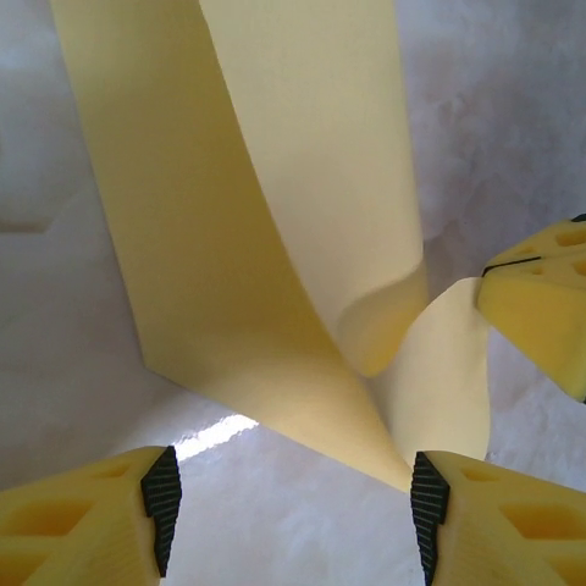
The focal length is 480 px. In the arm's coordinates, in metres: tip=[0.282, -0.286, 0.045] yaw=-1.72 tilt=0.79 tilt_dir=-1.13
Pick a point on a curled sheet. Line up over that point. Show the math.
Curled sheet: at (264, 220)
Going straight down, the gripper lands at: (216, 432)
Offset right in the image ~ 0.012 m
Offset up in the image ~ 0.051 m
Image right, in the arm's axes = (cos(yaw), sin(yaw)) = (cos(-1.72), sin(-1.72)) = (-0.149, -0.989)
Image up, in the arm's axes = (-sin(yaw), cos(yaw)) = (0.989, -0.149)
Move = offset right * image right + offset up * image up = 0.012 * (-0.149, -0.989) + 0.051 * (0.989, -0.149) = (0.049, -0.019) m
New position = tip + move = (0.282, -0.286) + (0.049, -0.019) = (0.331, -0.305) m
Distance to move = sqrt(0.049**2 + (-0.019)**2) = 0.053 m
Lined up to begin with (within 0.02 m)? 0.053 >= 0.02, so no
